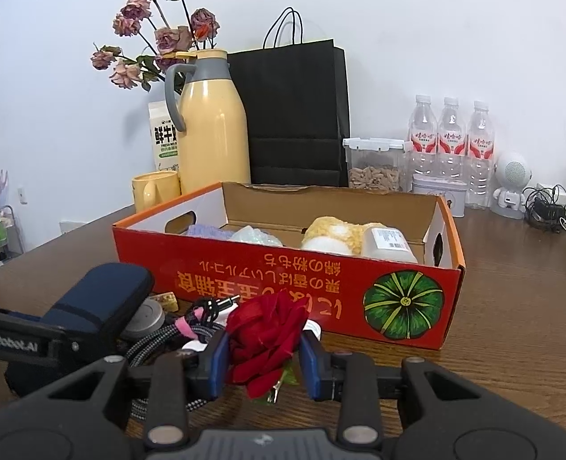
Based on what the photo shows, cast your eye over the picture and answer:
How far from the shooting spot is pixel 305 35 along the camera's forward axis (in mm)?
677

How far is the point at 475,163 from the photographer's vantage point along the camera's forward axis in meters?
0.584

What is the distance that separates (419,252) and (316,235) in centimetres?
16.6

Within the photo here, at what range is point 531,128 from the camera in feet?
1.797

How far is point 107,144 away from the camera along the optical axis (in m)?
1.004

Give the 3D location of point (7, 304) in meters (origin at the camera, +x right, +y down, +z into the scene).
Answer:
(-0.344, 0.084, 0.300)

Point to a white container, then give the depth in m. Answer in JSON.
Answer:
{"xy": [390, 243], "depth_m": 0.256}

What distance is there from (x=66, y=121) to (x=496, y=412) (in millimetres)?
1416

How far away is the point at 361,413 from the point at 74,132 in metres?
1.349

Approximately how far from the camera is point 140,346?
0.218 meters

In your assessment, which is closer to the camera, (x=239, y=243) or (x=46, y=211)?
(x=239, y=243)

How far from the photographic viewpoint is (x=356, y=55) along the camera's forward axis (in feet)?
2.140

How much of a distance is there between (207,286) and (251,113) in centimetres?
49.6

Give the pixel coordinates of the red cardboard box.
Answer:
(286, 281)

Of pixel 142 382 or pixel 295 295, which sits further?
pixel 295 295

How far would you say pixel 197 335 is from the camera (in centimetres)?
22.8

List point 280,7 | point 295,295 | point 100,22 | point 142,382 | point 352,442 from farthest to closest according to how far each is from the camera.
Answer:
point 100,22 > point 280,7 > point 295,295 > point 142,382 > point 352,442

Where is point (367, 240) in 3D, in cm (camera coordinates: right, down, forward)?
(7.5, 0.9, 28.6)

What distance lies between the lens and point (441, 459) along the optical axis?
4.3 centimetres
